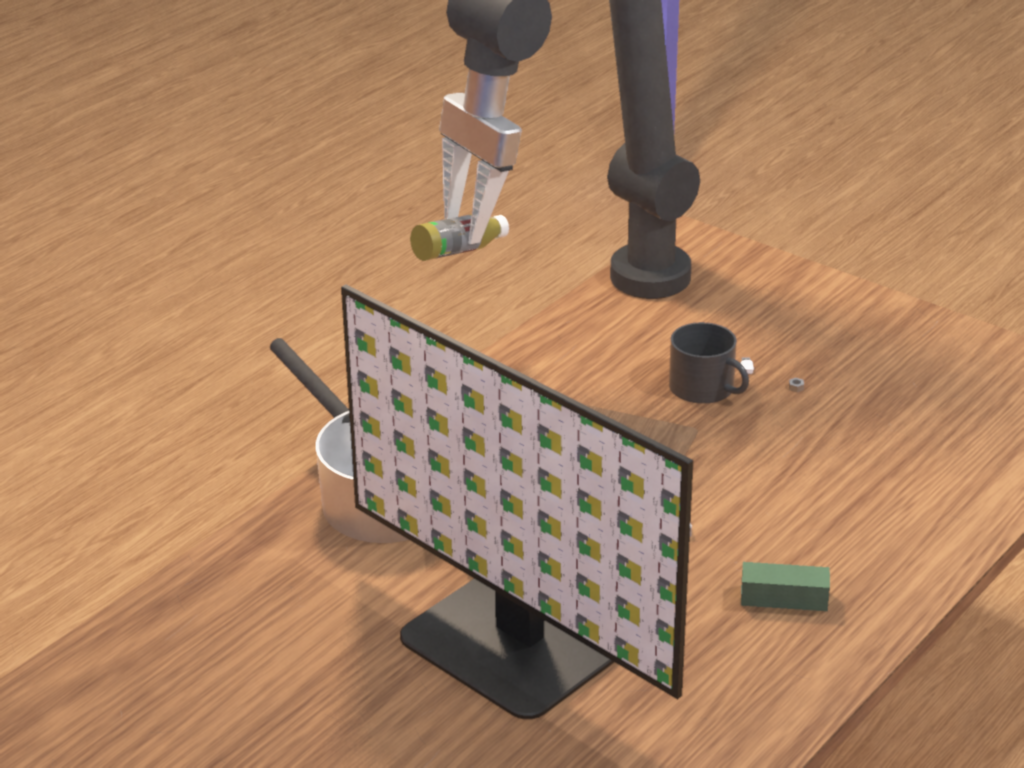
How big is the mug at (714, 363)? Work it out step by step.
Actual span ≈ 9.4 cm
Opposite edges: (670, 363), (739, 363)
Span in pixels = 739 - 670 = 69 px
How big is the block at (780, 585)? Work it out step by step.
Actual span ≈ 10.3 cm
Opposite edges: (741, 583), (829, 589)
Span in pixels = √((829 - 741)² + (589 - 583)²) = 88 px
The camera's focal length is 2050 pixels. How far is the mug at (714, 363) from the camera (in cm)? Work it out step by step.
Distance = focal length × actual span / span in pixels = 2050 × 9.4 / 69 = 279.3 cm
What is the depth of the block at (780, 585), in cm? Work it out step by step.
Distance = focal length × actual span / span in pixels = 2050 × 10.3 / 88 = 239.9 cm
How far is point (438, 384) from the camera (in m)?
2.257
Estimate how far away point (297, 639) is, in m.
2.394
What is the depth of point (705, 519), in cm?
257.8
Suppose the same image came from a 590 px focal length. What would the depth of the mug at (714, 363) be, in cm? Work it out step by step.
Distance = focal length × actual span / span in pixels = 590 × 9.4 / 69 = 80.4 cm
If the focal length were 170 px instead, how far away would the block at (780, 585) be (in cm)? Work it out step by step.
Distance = focal length × actual span / span in pixels = 170 × 10.3 / 88 = 19.9 cm
